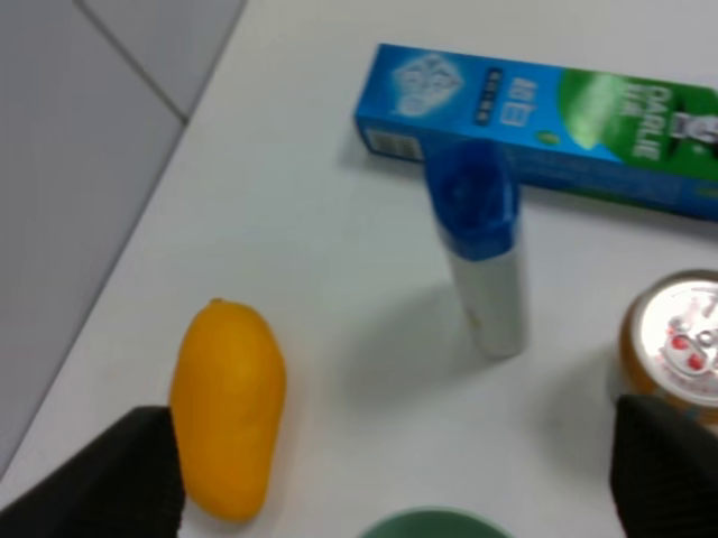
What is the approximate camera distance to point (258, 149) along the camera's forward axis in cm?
52.5

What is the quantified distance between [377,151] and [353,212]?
4.9cm

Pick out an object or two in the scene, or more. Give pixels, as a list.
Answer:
- shampoo bottle (485, 263)

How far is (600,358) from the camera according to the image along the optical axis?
392 mm

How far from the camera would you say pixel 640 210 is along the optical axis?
0.42 meters

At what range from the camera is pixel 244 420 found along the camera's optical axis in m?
0.39

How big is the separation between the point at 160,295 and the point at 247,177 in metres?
0.11

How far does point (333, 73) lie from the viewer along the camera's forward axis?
0.54m

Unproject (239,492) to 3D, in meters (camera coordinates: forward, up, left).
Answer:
(0.391, -0.130, 0.068)

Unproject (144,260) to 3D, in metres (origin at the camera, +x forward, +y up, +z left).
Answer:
(0.509, 0.003, 0.159)

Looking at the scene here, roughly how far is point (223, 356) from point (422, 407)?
4.81 inches

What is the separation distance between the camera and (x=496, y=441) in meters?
0.39

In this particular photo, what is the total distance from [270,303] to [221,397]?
0.09 m

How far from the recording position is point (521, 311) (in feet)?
1.18

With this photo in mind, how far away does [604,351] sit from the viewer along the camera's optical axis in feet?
1.29
